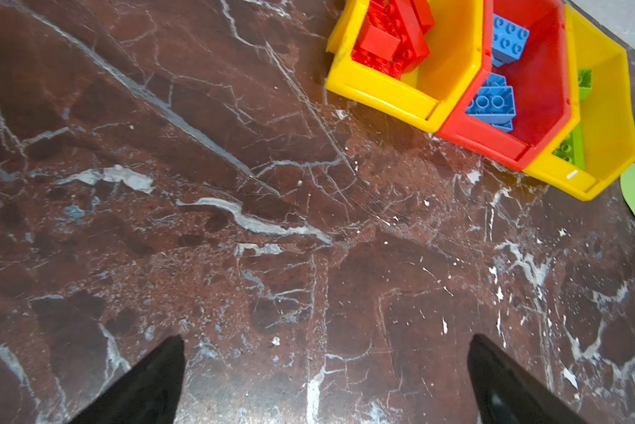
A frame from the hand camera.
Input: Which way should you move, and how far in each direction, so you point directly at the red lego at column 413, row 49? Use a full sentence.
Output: Centering the claw on the red lego at column 413, row 49 means moving it 9.1 cm right and 7.6 cm up.
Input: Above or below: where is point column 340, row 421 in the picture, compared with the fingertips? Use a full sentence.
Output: In the picture, point column 340, row 421 is below the fingertips.
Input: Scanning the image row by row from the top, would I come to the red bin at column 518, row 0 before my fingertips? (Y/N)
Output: Y.
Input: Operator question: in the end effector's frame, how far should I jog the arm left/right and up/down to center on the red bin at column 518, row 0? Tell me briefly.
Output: It's 21.9 cm right and 12.1 cm up.
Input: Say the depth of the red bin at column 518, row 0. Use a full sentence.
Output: As far as I can tell, the red bin at column 518, row 0 is 31.8 cm from the camera.
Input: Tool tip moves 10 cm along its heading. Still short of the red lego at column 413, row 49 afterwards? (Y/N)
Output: Y
